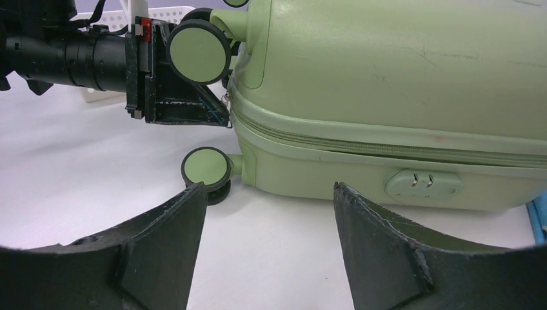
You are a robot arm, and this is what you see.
If the sage-green suitcase seen at column 388, row 90 were pushed to the left in the image, would it end up nearer the photo's centre? yes
Where, left or right, would the zip seen at column 455, row 156 be in a left-right mirrored copy of the picture? left
